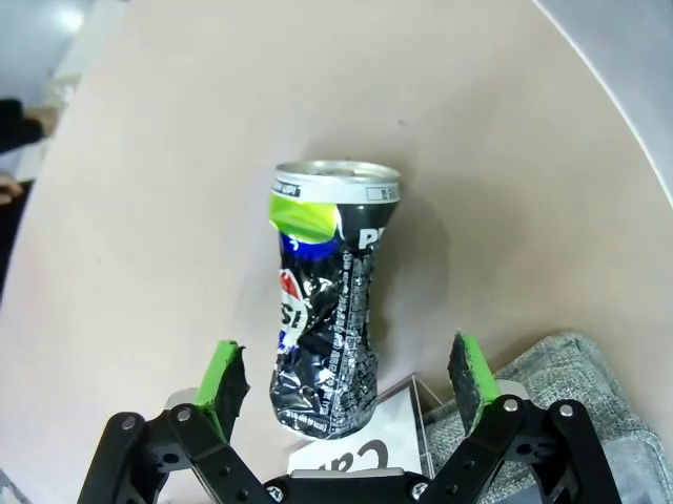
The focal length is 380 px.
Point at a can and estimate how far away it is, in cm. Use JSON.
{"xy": [330, 209], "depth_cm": 14.4}
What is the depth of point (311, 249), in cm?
15.9
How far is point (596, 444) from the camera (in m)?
0.072
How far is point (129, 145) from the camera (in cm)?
21.8
